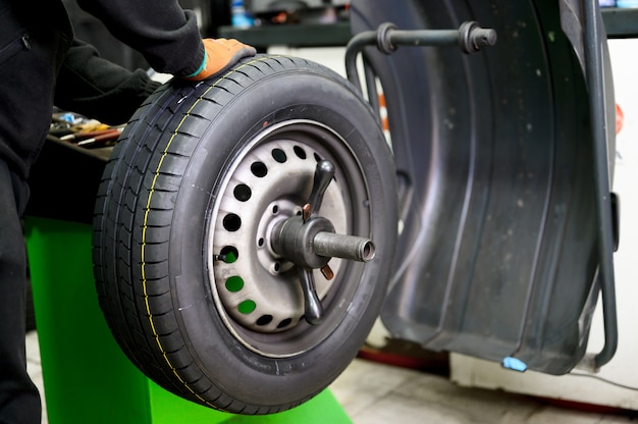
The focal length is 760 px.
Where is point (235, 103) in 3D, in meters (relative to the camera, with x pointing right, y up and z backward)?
(-0.14, 0.18, -1.28)

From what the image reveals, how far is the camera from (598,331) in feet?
6.75

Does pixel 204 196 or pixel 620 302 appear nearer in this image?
pixel 204 196

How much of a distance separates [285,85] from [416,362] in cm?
149

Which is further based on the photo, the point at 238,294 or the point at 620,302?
the point at 620,302

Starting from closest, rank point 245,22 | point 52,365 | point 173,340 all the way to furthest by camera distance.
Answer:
point 173,340, point 52,365, point 245,22

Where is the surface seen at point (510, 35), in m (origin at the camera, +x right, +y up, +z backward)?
(0.49, 0.45, -1.94)

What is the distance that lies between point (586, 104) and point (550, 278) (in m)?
0.46

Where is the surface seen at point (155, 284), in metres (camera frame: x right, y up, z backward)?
(-0.26, -0.12, -1.23)

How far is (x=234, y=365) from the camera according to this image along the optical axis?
1325 millimetres

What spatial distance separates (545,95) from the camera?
196cm

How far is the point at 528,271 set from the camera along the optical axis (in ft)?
6.73

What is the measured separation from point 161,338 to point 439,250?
1.11 meters

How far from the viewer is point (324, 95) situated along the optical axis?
1415 mm

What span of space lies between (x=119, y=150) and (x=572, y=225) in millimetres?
1191

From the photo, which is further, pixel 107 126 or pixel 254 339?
pixel 107 126

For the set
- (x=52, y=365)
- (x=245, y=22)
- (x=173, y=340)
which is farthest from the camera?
(x=245, y=22)

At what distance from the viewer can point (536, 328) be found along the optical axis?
198cm

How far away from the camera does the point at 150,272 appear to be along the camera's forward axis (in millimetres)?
1226

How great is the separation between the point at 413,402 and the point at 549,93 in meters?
1.00

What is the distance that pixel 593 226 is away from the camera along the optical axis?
189 centimetres

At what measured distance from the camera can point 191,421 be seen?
1633mm

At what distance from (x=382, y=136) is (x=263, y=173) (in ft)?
0.93
